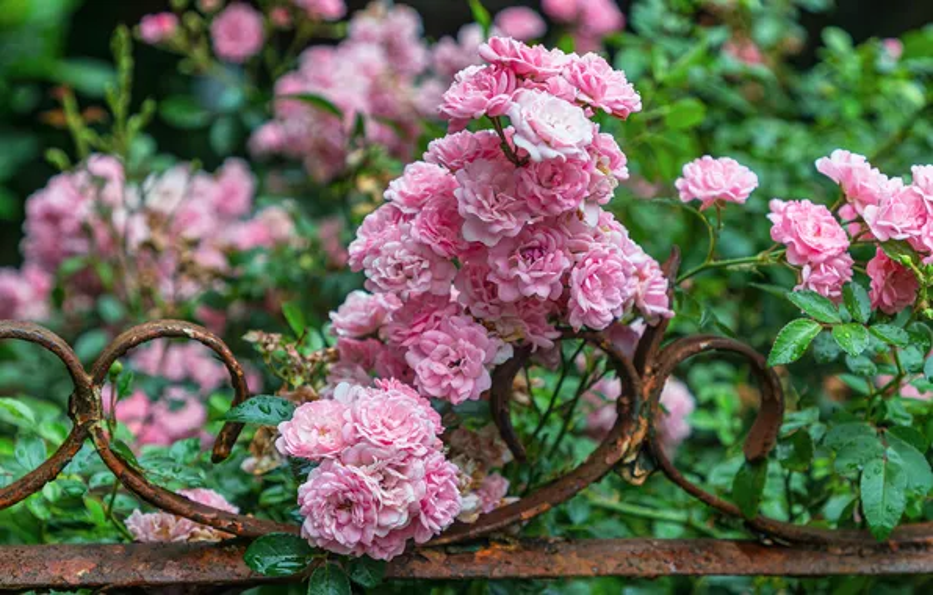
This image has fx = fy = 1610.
The green leaf at pixel (883, 495) measures 0.9 inches across.
From the image, the width of the cluster of pink blossoms at pixel (498, 229) is estimated at 5.3 inches.
The pink rose at pixel (179, 523) has a depth from the camera of 32.2 inches.
The estimated depth of the cluster of pink blossoms at pixel (498, 229) from the camera is 28.8 inches.
Along the camera's viewing axis, the metal loop at pixel (578, 475) is 31.9 inches out.
The distance between the lens and the green leaf at pixel (883, 495) is 31.7 inches.
